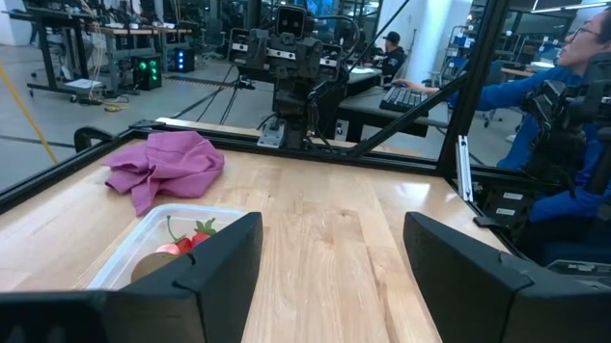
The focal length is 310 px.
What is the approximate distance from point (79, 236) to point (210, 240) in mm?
404

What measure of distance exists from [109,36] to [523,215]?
166.04 inches

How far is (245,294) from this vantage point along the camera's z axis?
3.37 inches

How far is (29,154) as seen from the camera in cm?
232.9

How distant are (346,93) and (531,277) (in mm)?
1033

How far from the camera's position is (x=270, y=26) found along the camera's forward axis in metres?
0.551

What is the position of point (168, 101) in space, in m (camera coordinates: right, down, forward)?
(-1.688, -0.861, 3.850)

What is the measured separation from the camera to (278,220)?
1.565 ft

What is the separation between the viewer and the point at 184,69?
4603mm

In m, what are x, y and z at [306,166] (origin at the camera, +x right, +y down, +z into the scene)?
(0.002, -0.011, 0.678)

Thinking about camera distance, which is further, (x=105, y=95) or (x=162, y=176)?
(x=105, y=95)

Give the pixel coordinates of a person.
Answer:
[515,92]

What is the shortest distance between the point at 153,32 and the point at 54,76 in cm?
119.1

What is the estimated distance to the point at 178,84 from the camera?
4.629m

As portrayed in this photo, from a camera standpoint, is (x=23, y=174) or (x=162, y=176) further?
(x=23, y=174)

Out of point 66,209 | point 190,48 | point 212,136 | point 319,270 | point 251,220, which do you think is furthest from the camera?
point 190,48

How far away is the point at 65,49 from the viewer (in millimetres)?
3505

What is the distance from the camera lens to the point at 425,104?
69.5cm
